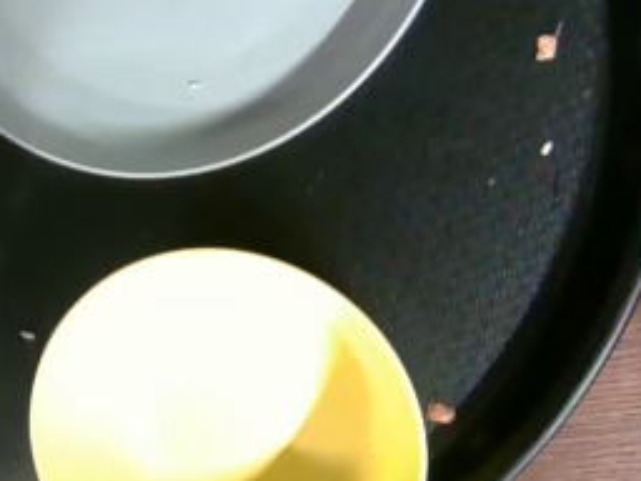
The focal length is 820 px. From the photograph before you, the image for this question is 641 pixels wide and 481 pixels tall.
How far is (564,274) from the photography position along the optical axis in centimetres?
26.5

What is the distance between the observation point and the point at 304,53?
0.862 ft

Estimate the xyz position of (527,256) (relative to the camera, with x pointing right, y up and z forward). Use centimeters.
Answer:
(6.1, -0.6, 26.6)

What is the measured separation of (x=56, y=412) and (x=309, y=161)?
0.389ft

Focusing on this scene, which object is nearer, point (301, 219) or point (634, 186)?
point (634, 186)

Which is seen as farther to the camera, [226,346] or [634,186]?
[226,346]

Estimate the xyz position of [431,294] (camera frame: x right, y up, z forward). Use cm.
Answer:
(3.4, -1.8, 27.1)

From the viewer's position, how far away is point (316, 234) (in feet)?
0.894

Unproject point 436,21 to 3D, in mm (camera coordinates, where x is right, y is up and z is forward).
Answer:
(33, 65, 260)

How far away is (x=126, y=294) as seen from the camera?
24.7 centimetres

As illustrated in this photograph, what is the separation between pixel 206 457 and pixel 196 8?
0.152 m

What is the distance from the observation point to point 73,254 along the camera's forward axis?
28.3 centimetres

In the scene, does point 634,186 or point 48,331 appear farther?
point 48,331

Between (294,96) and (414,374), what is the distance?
9.8 cm

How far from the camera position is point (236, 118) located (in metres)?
0.268

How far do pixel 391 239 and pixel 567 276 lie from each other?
5.2 cm

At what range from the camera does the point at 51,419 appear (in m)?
0.261

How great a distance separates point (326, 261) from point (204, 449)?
0.080m

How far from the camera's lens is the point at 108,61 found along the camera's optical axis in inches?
10.60

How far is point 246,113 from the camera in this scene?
0.267 metres

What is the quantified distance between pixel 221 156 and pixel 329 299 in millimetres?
60
